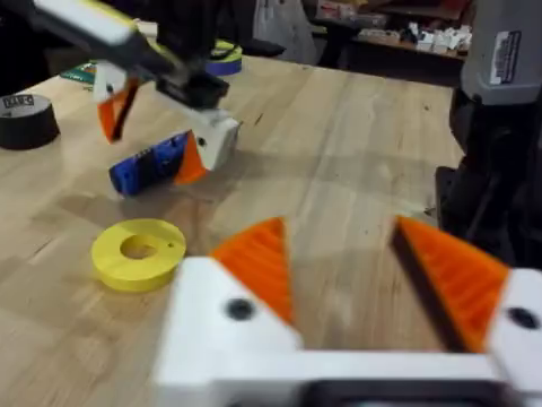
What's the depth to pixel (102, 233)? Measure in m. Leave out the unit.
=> 0.419
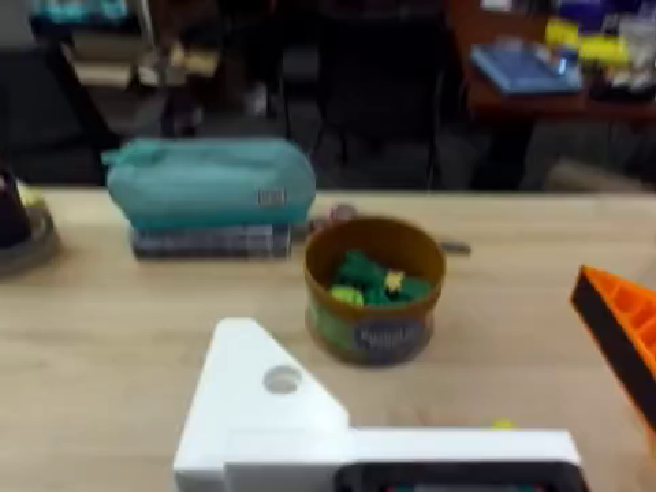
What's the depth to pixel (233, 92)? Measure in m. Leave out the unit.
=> 3.001
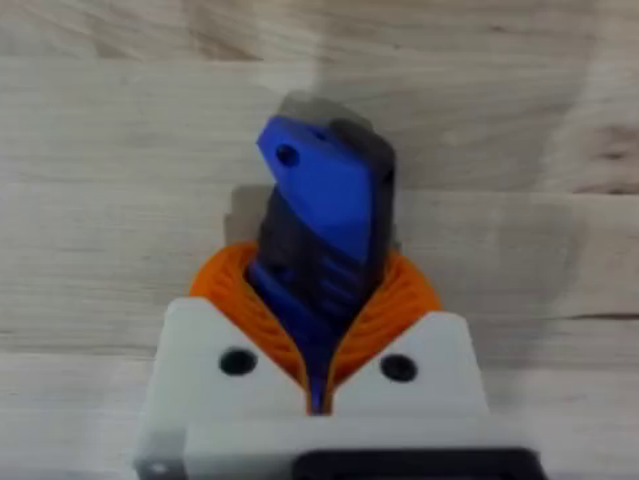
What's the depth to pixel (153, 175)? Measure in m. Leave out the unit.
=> 0.185
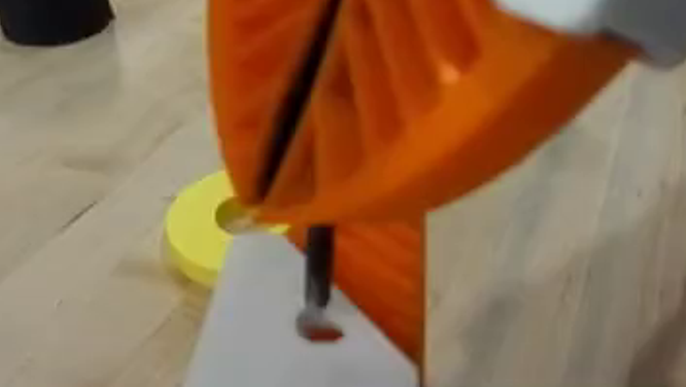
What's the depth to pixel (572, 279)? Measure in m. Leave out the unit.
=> 0.385
